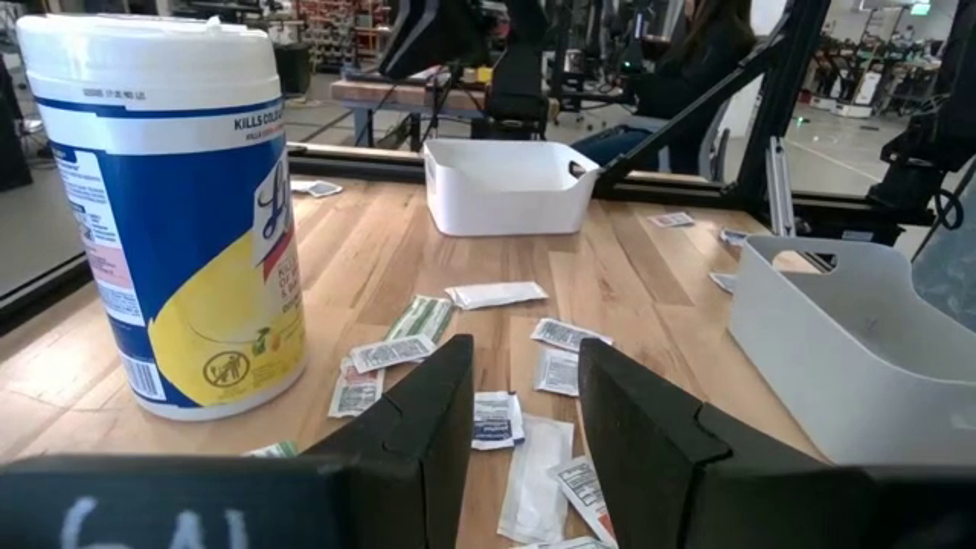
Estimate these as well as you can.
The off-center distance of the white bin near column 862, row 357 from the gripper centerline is 194 mm to the right.
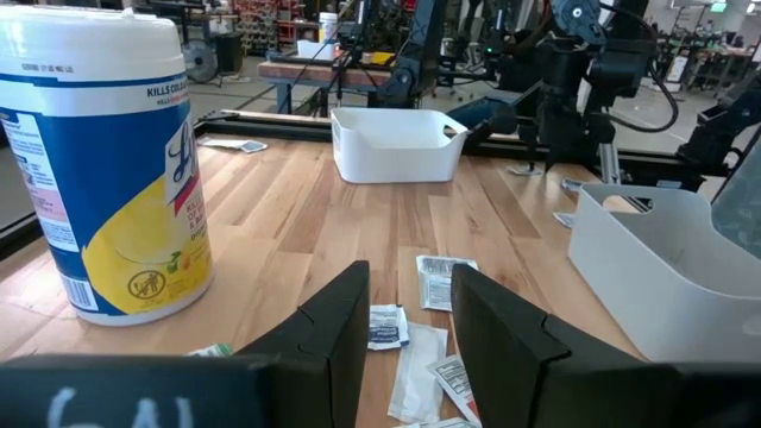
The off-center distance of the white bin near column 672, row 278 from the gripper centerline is 195 mm to the right.
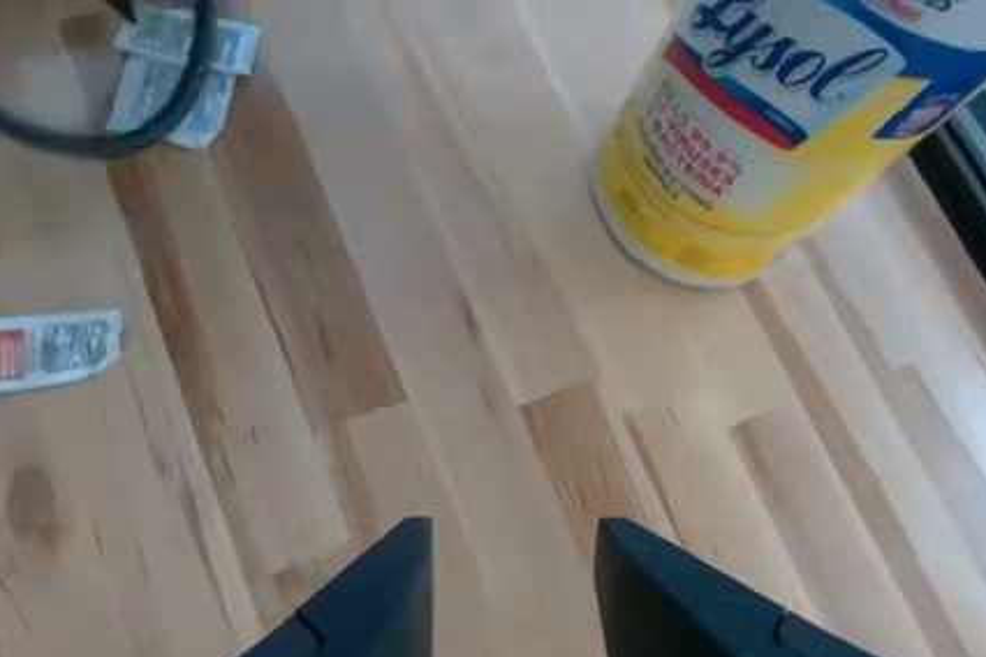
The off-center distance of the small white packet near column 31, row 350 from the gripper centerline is 182 mm to the left.
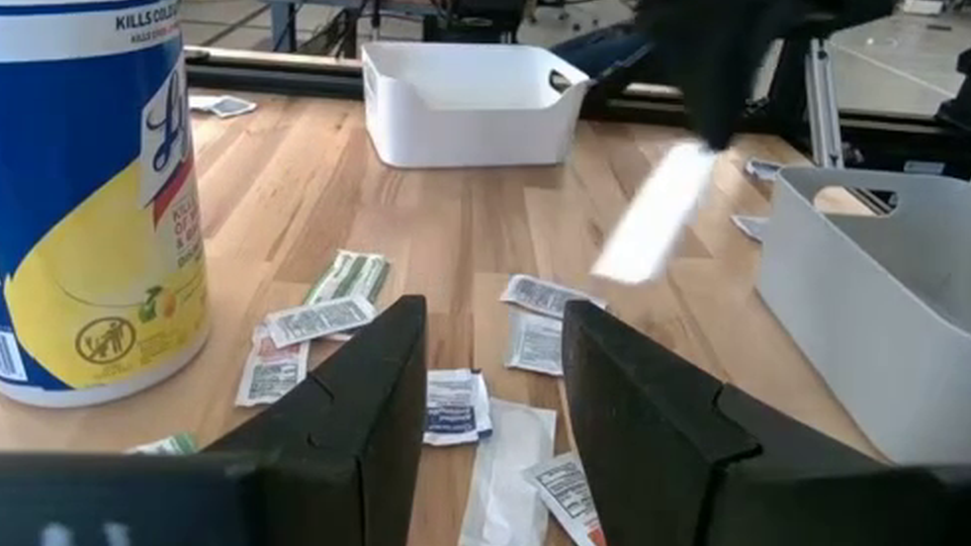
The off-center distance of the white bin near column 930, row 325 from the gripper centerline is 194 mm to the right.
